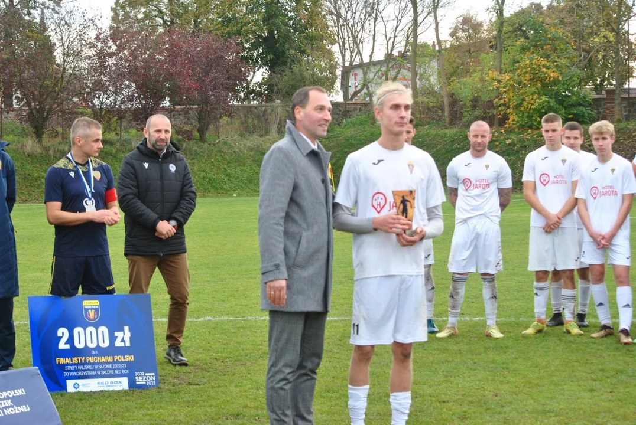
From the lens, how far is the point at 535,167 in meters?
7.95

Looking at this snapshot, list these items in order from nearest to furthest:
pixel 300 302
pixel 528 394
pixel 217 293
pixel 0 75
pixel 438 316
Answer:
pixel 300 302 → pixel 528 394 → pixel 438 316 → pixel 217 293 → pixel 0 75

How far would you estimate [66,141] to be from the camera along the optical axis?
34.2 meters

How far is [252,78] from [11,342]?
3891cm

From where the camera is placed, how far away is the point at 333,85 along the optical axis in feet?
143

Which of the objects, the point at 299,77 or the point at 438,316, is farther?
the point at 299,77

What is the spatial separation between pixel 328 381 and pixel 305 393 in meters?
1.68

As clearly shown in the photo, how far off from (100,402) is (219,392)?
0.91m

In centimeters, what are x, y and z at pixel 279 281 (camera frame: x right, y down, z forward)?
(-21, 38, 409)

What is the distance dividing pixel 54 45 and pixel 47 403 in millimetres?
31552

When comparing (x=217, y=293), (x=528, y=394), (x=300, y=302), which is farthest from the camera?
(x=217, y=293)

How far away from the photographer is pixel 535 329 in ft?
25.2

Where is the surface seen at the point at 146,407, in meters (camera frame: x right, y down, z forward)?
(-1.28, 1.46, 5.48)

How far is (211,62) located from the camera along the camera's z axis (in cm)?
3772

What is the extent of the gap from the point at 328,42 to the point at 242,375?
40.4 m

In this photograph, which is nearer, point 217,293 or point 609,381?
point 609,381

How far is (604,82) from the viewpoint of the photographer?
37.2 metres

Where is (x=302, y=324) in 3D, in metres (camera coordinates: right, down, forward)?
(-0.09, 0.66, 4.32)

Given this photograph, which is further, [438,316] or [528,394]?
[438,316]

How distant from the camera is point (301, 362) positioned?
453 centimetres

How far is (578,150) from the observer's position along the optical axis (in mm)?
8281

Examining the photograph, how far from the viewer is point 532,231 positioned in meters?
8.01

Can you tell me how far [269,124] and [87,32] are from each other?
10.3 meters
